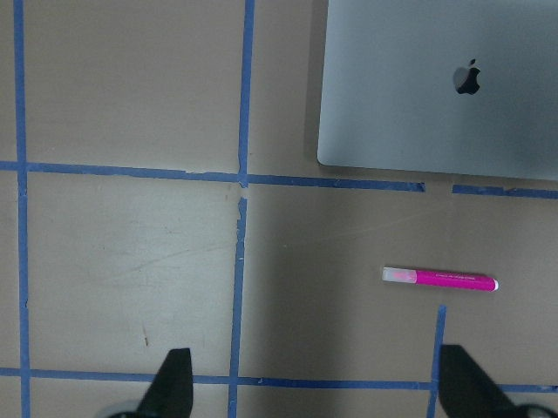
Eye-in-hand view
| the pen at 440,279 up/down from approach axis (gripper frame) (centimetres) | 5.6 down |
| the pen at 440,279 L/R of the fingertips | right |
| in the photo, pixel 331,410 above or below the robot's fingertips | below |
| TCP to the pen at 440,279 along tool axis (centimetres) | 30.1 |
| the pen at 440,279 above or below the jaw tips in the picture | above |
